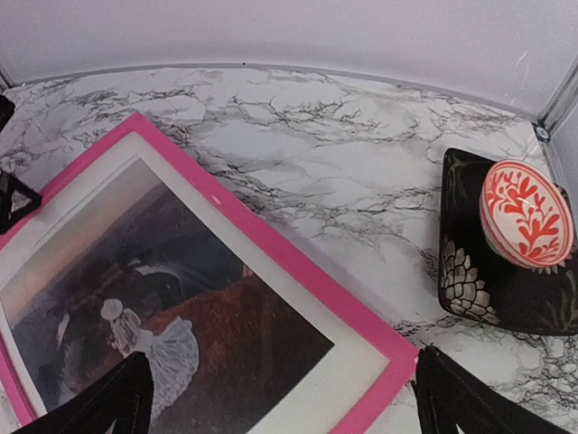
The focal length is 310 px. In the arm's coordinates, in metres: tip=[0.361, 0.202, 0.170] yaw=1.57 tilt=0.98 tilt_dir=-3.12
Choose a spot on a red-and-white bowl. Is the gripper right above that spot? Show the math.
Red-and-white bowl: at (525, 212)
Spot straight below the gripper: (290, 376)
Error right in the picture ≈ 0.259 m
Error up in the picture ≈ 0.129 m
Picture right, in the arm's axes = (cos(yaw), sin(yaw)) = (cos(1.57), sin(1.57)) = (0.001, 1.000)
Picture up, in the arm's axes = (-sin(yaw), cos(yaw)) = (-1.000, 0.001)
Move = error right × picture right + error up × picture up = 0.259 × (0.001, 1.000) + 0.129 × (-1.000, 0.001) = (-0.129, 0.259) m
Target = tip + move = (0.361, 0.202) + (-0.129, 0.259) = (0.232, 0.461) m
Length of the move = √((-0.129)² + 0.259²) = 0.289 m
Lined up (within 0.02 m)? 0.289 ≥ 0.02, so no
